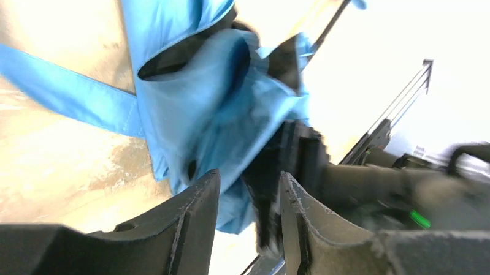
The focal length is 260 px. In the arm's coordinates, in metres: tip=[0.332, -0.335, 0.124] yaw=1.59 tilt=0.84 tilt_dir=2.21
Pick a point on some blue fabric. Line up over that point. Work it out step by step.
Blue fabric: at (208, 109)
Spot straight below the gripper: (188, 136)
Offset right in the image: about 0.013 m
Offset up in the image: about 0.021 m
Image right, in the arm's axes = (cos(yaw), sin(yaw)) = (cos(1.59), sin(1.59)) = (-0.019, 1.000)
Image up, in the arm's axes = (-sin(yaw), cos(yaw)) = (-1.000, -0.019)
Move = offset right * image right + offset up * image up = 0.013 * (-0.019, 1.000) + 0.021 * (-1.000, -0.019) = (-0.021, 0.013) m
New position = tip + move = (0.332, -0.335) + (-0.021, 0.013) = (0.311, -0.322) m
Length of the move = sqrt((-0.021)^2 + 0.013^2) = 0.025 m
Lined up to begin with (within 0.02 m)? 0.025 >= 0.02, so no
